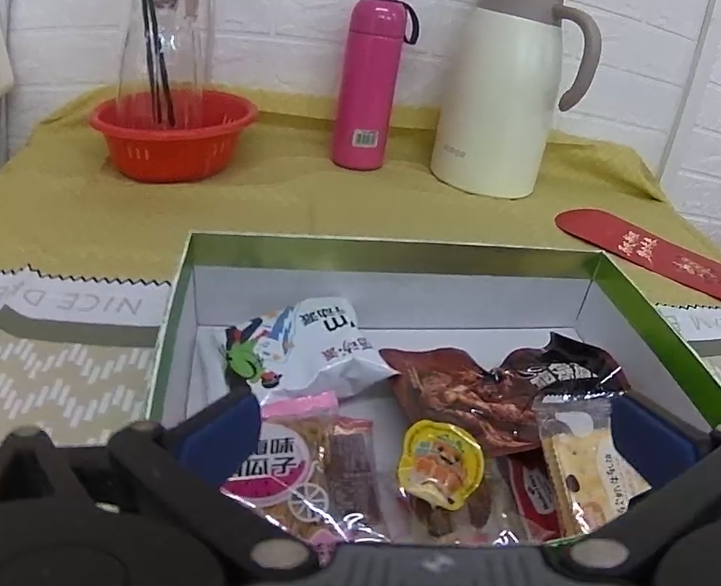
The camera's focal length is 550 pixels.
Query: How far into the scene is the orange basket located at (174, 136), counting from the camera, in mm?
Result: 470 mm, roughly.
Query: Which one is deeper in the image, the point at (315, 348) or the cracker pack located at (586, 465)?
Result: The point at (315, 348) is the farther one.
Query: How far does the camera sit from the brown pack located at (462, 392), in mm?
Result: Roughly 284 mm.
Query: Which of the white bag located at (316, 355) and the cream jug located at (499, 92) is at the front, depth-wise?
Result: The white bag, it seems.
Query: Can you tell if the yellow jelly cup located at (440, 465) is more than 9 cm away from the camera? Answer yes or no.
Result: Yes.
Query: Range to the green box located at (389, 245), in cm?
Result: About 33.0 cm from the camera.
